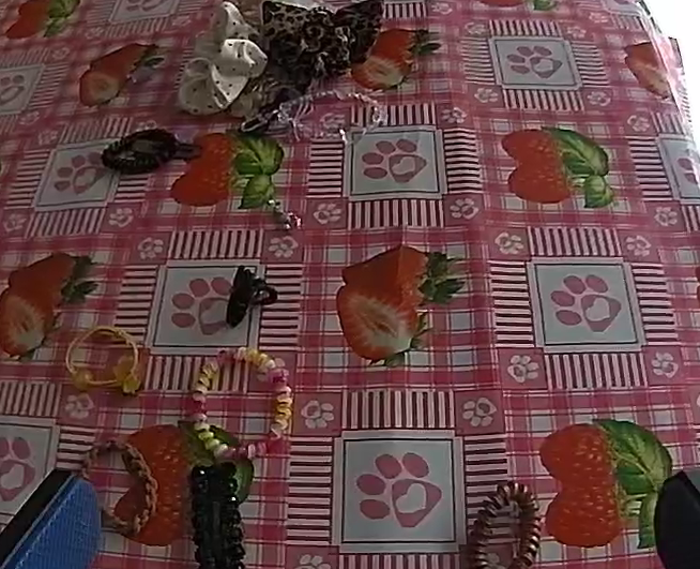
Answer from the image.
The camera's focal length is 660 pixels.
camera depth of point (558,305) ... 0.42 metres.
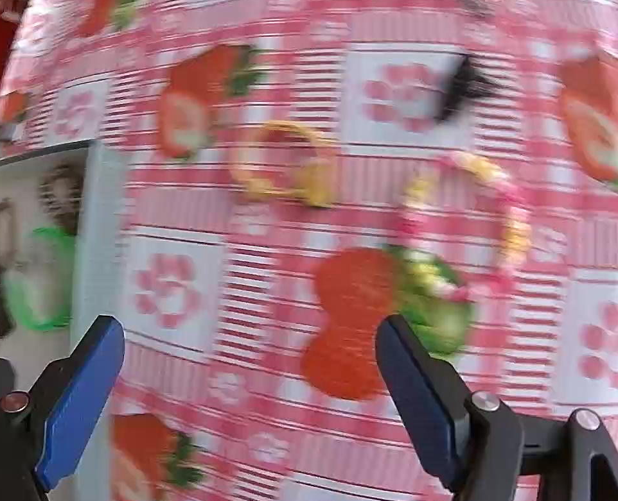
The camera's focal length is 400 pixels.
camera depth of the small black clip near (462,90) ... 0.18 metres.
